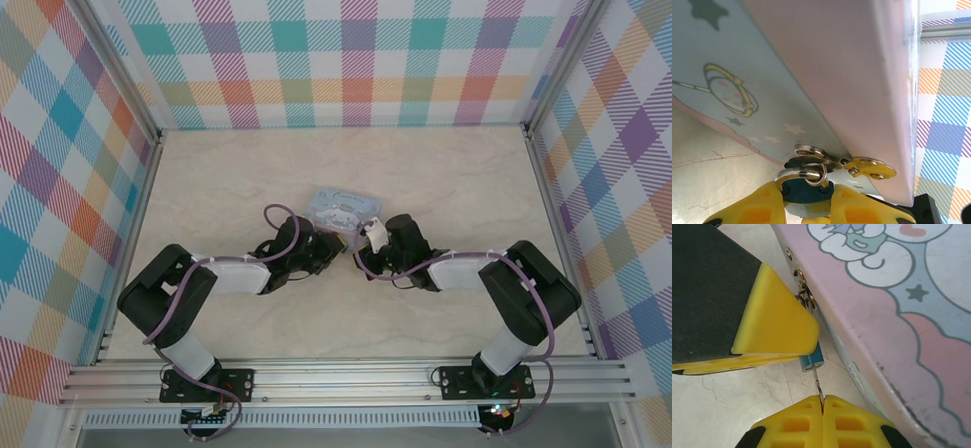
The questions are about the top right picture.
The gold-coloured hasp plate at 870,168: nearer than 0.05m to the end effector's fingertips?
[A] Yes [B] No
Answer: A
